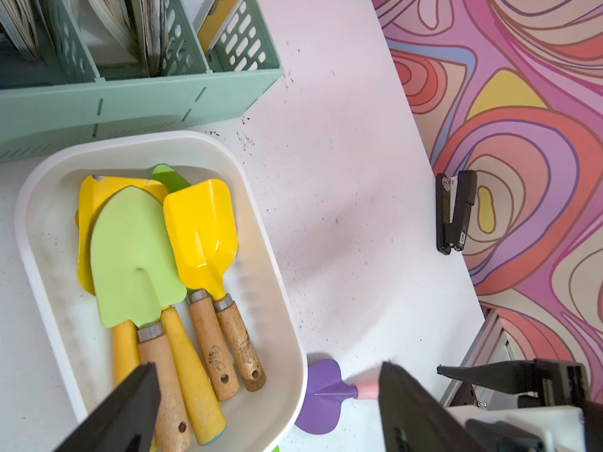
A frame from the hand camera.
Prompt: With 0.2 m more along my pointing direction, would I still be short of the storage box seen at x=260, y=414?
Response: no

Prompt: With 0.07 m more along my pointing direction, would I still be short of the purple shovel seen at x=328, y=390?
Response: yes

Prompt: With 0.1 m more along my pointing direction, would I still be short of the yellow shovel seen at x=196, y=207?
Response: yes

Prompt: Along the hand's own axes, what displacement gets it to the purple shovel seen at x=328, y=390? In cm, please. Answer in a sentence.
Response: Measured from the fingertips in the gripper's own frame, the purple shovel seen at x=328, y=390 lies 7.3 cm to the right, 24.3 cm down and 16.2 cm forward.

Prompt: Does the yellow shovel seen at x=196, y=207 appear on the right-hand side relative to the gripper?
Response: no

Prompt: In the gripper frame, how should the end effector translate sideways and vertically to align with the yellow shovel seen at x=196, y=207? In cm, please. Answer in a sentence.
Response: In the gripper's frame, pointing the fingers straight at the yellow shovel seen at x=196, y=207 calls for a shift of 6.2 cm to the left and 2.4 cm down.

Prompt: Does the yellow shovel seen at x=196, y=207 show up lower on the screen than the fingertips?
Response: No.

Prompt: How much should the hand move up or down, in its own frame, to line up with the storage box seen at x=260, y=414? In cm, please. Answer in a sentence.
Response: The gripper's vertical error to the storage box seen at x=260, y=414, expressed in its own frame, is 18.5 cm down.

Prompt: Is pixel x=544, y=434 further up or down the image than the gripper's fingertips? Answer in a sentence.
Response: In the image, pixel x=544, y=434 appears further down.

